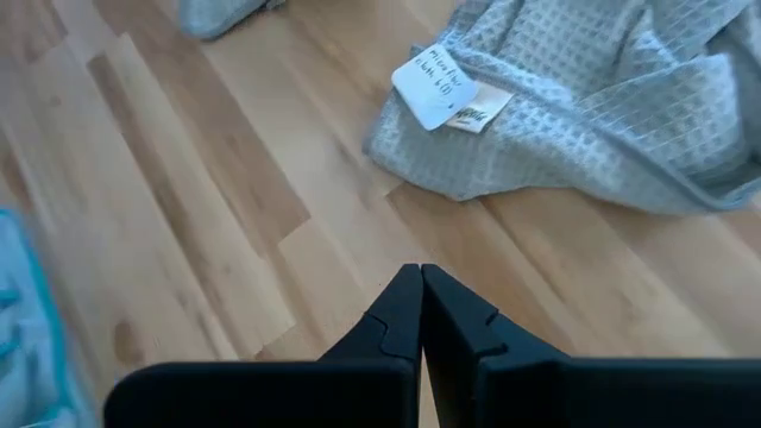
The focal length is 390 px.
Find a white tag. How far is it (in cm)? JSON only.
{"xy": [434, 85], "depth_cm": 22.1}
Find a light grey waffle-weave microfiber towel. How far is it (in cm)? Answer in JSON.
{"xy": [627, 124], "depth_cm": 19.4}
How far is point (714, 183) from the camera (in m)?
0.18
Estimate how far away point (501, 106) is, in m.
0.20
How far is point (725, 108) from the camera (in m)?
0.18
